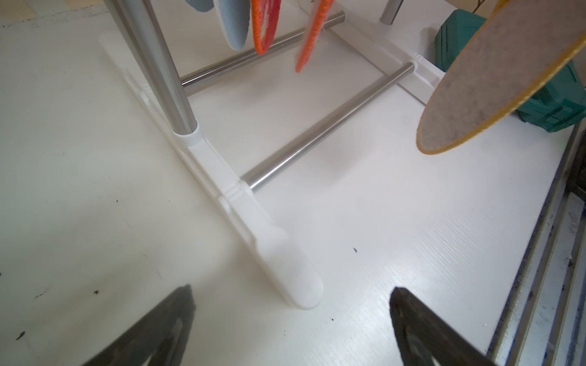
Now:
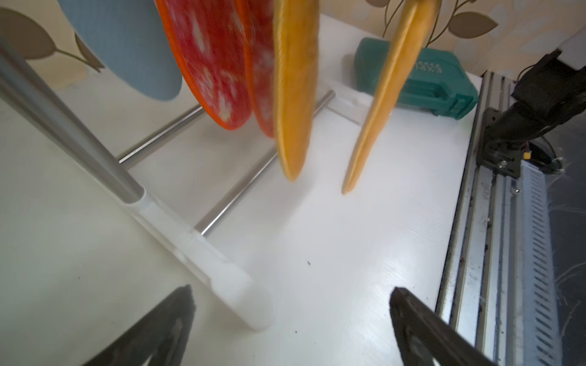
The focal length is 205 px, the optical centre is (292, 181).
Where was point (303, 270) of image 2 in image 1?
[348, 256]
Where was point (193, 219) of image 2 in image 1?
[240, 169]
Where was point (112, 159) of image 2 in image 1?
[177, 78]
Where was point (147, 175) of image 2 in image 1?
[199, 112]
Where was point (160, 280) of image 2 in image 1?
[197, 225]
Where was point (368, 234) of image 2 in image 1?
[426, 236]
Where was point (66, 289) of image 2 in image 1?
[105, 209]
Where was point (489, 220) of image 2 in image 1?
[571, 257]
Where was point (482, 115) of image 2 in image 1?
[581, 135]
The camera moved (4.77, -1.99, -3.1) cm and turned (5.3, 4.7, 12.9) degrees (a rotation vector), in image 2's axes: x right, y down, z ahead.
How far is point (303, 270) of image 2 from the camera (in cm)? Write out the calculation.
Match in image 1: (348, 256)
Lens distortion: small
With the camera's turn undone = (348, 256) rotated by (-5.3, -4.7, -12.9) degrees = (350, 263)
Shift in x = 350 − 303 = 47 px
Pixels from centre = 350 − 292 = 58 px
Depth = (focal length × move right − pixels from centre × move ahead) / shift = (205 × 4.77 − 58 × (-3.1)) / 47 = (977.85 − (-179.8)) / 47 = 1157.65 / 47 = 24.6 cm
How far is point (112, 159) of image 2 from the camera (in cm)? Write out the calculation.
Match in image 1: (177, 78)
Lens distortion: small
With the camera's turn undone = (177, 78) rotated by (-5.3, -4.7, -12.9) degrees = (140, 126)
Shift in y = 126 − 159 = -33 px
Pixels from centre = 126 − 181 = -55 px
Depth = (focal length × move down − pixels from centre × move ahead) / shift = (205 × (-1.99) − (-55) × (-3.1)) / (-33) = (-407.95 − 170.5) / (-33) = -578.45 / (-33) = 17.5 cm
